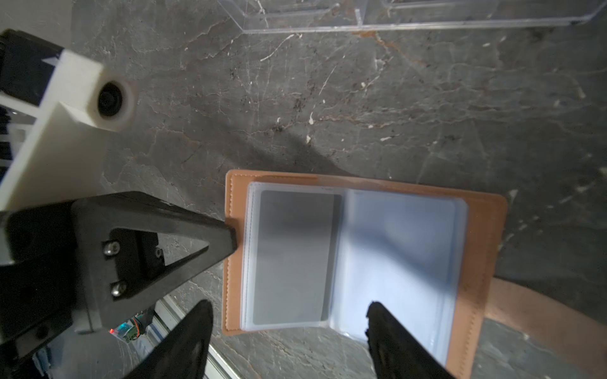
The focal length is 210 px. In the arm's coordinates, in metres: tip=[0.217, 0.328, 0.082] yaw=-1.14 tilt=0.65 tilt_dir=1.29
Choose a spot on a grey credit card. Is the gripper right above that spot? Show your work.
Grey credit card: pixel (292, 256)
Going straight down, the gripper lands at: (323, 271)
Error right in the picture ≈ -0.015 m
Error up in the picture ≈ 0.010 m
Picture right, in the arm's axes = (cos(yaw), sin(yaw)) = (cos(-1.14), sin(-1.14)) = (0.418, -0.909)
Picture up, in the arm's axes = (-sin(yaw), cos(yaw)) = (0.909, 0.418)
Move = error right × picture right + error up × picture up = -0.015 × (0.418, -0.909) + 0.010 × (0.909, 0.418) = (0.003, 0.018) m
New position = tip + move = (0.217, 0.328) + (0.003, 0.018) = (0.220, 0.346) m
Distance to move = √(0.003² + 0.018²) = 0.018 m
Lined up (within 0.02 m)? 0.018 < 0.02, so yes
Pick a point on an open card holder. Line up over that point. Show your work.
Open card holder: pixel (486, 236)
Going straight down, the gripper lands at: (323, 271)
Error right in the picture ≈ 0.080 m
Error up in the picture ≈ 0.026 m
Picture right, in the arm's axes = (cos(yaw), sin(yaw)) = (cos(-1.14), sin(-1.14)) = (0.418, -0.909)
Picture up, in the arm's axes = (-sin(yaw), cos(yaw)) = (0.909, 0.418)
Move = error right × picture right + error up × picture up = 0.080 × (0.418, -0.909) + 0.026 × (0.909, 0.418) = (0.057, -0.062) m
New position = tip + move = (0.217, 0.328) + (0.057, -0.062) = (0.274, 0.266) m
Distance to move = √(0.057² + (-0.062)²) = 0.084 m
Already lined up (within 0.02 m)? 0.084 ≥ 0.02, so no
